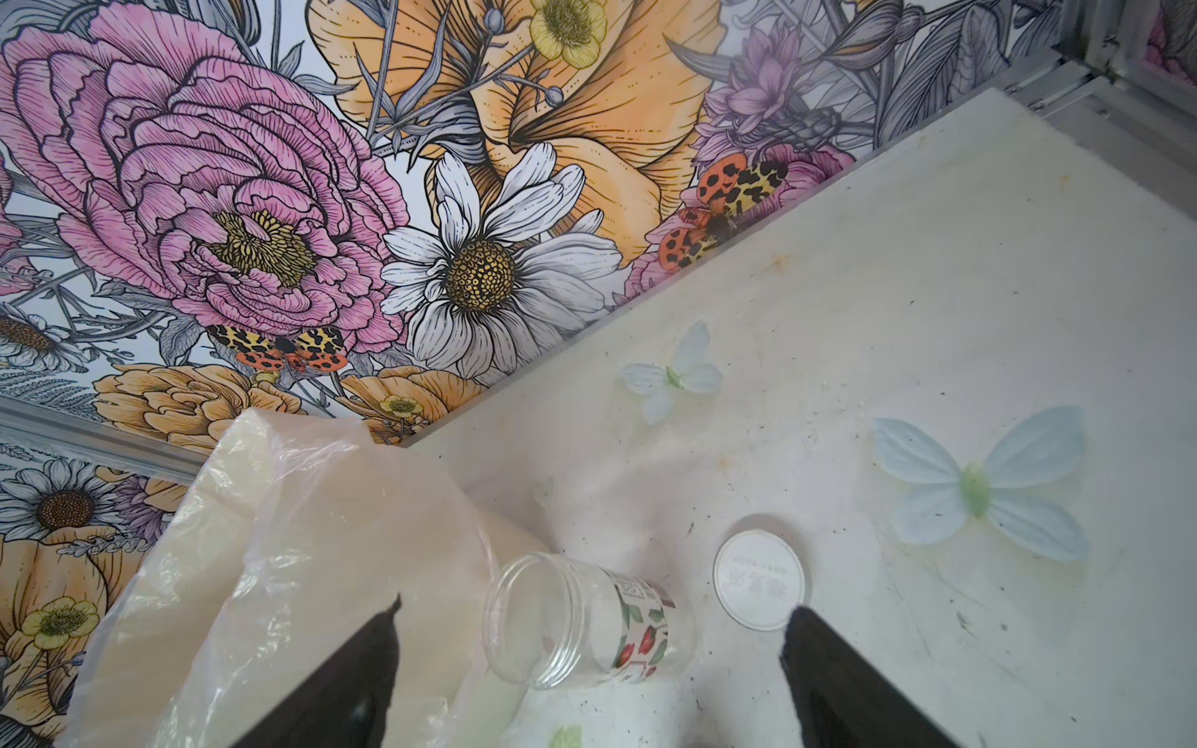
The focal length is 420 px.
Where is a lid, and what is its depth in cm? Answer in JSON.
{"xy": [758, 567], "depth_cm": 30.8}
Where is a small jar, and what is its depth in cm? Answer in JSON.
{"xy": [580, 624], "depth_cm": 22.1}
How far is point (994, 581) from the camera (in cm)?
24.4
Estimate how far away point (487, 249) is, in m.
0.489
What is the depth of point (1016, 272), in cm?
29.9
